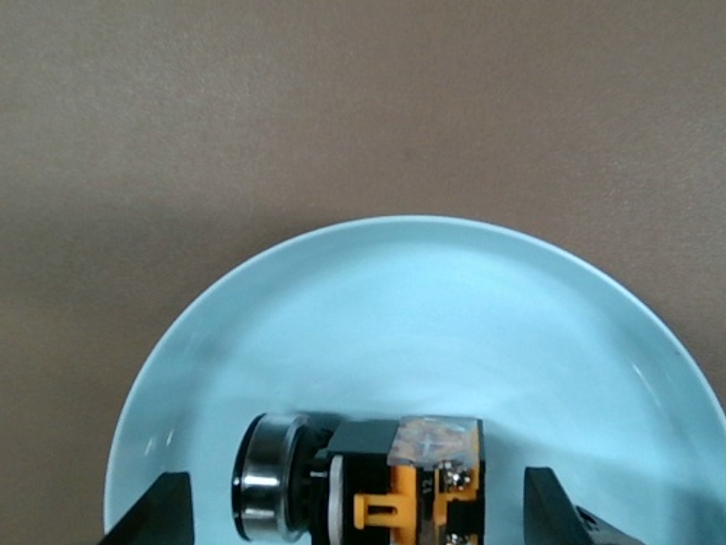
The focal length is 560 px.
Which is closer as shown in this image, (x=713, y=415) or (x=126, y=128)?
(x=713, y=415)

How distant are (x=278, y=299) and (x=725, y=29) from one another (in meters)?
0.15

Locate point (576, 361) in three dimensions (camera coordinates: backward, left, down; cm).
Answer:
(-16.3, -6.3, 2.7)

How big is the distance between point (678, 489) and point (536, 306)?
0.07 metres

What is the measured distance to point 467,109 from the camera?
0.545 feet

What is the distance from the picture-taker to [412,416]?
0.17 metres

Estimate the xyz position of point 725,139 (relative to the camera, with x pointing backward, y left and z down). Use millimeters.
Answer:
(-155, -105, -38)

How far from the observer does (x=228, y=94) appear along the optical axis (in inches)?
6.98

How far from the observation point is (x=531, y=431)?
0.17m

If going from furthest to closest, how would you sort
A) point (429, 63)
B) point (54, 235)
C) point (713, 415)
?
point (54, 235) → point (429, 63) → point (713, 415)

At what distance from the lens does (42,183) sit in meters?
0.19

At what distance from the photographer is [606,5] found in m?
0.16

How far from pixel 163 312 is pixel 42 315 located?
0.139 feet

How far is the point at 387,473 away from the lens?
5.65 inches

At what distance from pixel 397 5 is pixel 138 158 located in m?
0.10

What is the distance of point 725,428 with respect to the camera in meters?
0.14

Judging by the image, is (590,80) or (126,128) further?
(126,128)

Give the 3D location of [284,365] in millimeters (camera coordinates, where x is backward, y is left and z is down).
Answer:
(-178, 24, 29)

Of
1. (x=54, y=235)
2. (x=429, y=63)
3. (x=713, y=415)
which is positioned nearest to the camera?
(x=713, y=415)

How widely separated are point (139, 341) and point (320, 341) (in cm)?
6.2

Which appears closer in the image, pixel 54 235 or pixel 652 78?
pixel 652 78

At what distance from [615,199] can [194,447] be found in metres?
0.15

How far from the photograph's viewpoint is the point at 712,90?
15.5cm
